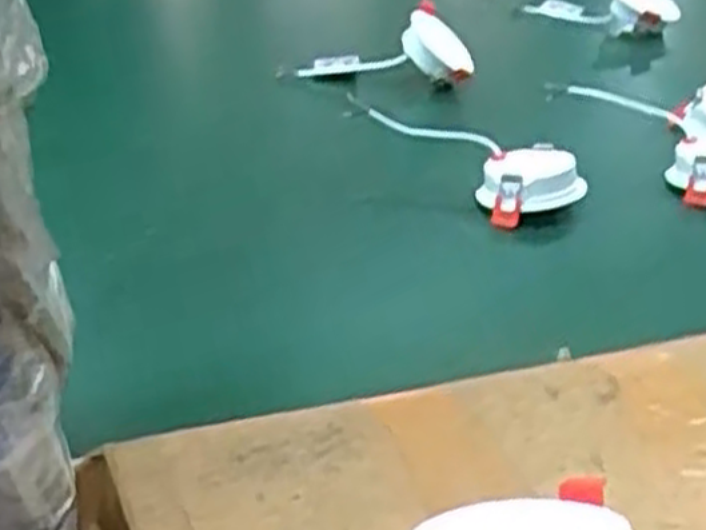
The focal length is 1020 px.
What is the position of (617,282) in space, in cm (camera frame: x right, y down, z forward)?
(18.3, 1.2, 72.8)

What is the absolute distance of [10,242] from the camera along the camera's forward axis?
324 millimetres

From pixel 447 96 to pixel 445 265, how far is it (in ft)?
0.956

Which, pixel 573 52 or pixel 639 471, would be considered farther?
pixel 573 52

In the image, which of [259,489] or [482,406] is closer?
[259,489]

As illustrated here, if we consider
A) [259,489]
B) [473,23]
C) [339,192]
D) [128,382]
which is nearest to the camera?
[259,489]

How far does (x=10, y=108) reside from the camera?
30.7cm

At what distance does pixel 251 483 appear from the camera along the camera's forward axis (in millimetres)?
412

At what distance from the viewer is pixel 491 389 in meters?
0.483

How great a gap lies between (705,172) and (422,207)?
0.660 feet

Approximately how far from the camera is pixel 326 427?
0.440 meters

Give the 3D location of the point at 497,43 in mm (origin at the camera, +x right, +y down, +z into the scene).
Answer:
(155, -240, 1131)

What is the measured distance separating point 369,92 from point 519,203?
27.1cm

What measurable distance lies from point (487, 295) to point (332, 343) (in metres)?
0.119

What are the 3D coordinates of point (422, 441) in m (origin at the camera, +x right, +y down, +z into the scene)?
(0.030, 0.076, 0.439)

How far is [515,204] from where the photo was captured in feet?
2.300

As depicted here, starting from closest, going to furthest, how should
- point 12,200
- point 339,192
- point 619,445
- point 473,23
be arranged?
point 12,200, point 619,445, point 339,192, point 473,23

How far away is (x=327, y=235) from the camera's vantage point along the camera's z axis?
74.0cm

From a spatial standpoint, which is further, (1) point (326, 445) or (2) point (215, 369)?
(2) point (215, 369)

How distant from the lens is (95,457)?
0.420m

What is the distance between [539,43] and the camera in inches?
44.38

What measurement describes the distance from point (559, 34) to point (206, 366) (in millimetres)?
662
